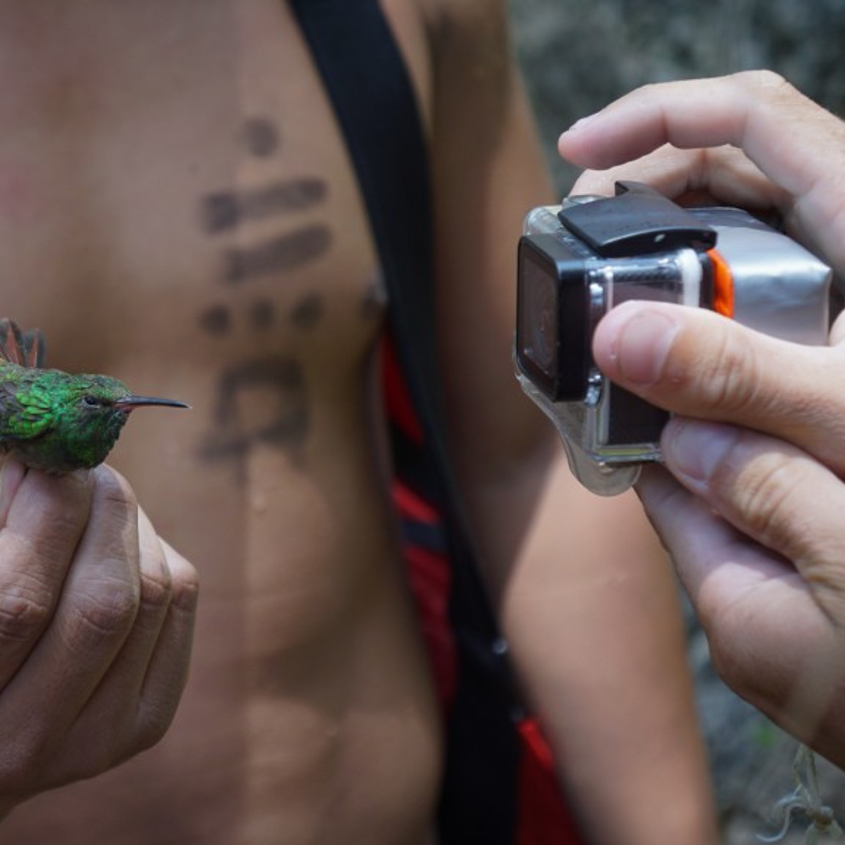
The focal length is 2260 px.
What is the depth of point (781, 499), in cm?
54.9
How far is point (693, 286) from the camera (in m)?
0.561
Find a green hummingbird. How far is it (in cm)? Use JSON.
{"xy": [8, 396], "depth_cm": 59.3}
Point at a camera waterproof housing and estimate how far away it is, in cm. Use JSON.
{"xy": [647, 269], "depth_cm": 56.1}
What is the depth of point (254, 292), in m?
0.760
